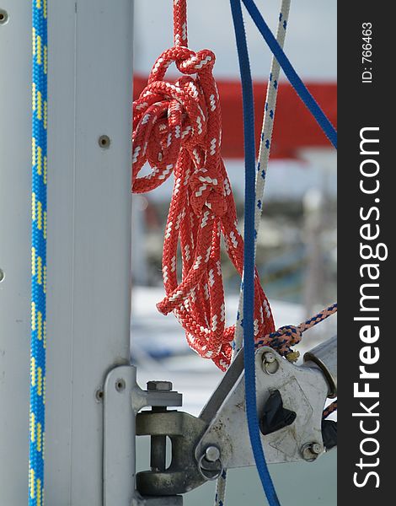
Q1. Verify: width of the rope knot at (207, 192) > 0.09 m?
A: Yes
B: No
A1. B

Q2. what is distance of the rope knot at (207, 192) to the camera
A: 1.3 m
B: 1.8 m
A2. B

